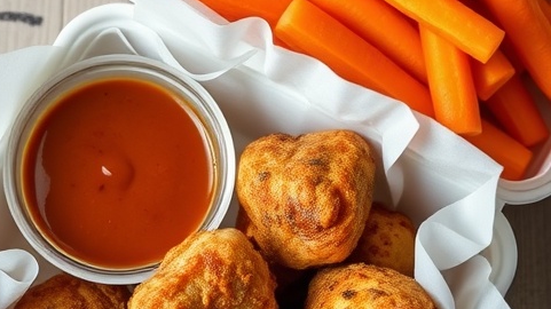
camera range to point 474,308:
481 millimeters
the clear glass bowl camera distance:
511 millimeters
the wax paper liner depth estimate:
509 millimeters
measured depth of point 235,76:
516 millimeters
point 174,153 z distance from camera:
509 millimeters
